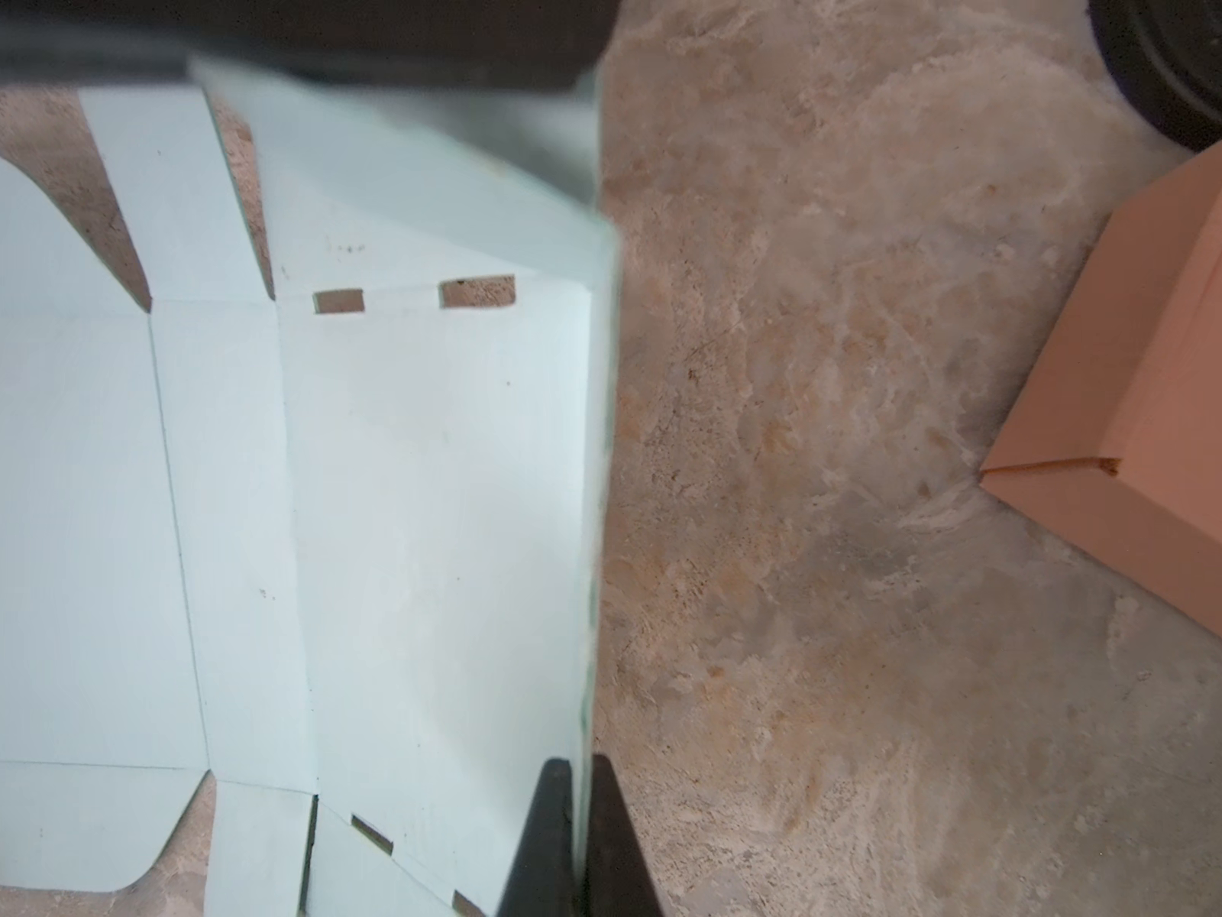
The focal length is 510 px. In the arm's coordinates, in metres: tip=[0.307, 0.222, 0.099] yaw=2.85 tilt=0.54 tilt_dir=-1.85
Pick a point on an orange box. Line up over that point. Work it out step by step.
Orange box: at (1159, 450)
Where the gripper would land: (561, 668)
Offset right in the image ≈ 0.160 m
Offset up in the image ≈ 0.065 m
Image right, in the arm's axes = (cos(yaw), sin(yaw)) = (cos(2.85), sin(2.85)) = (-0.958, 0.287)
Image up, in the arm's axes = (-sin(yaw), cos(yaw)) = (-0.287, -0.958)
Move = offset right * image right + offset up * image up = 0.160 * (-0.958, 0.287) + 0.065 * (-0.287, -0.958) = (-0.172, -0.016) m
Target = tip + move = (0.307, 0.222) + (-0.172, -0.016) = (0.135, 0.206) m
Distance to move = sqrt((-0.172)^2 + (-0.016)^2) = 0.173 m
Lined up before the move (within 0.02 m)? 0.173 >= 0.02, so no
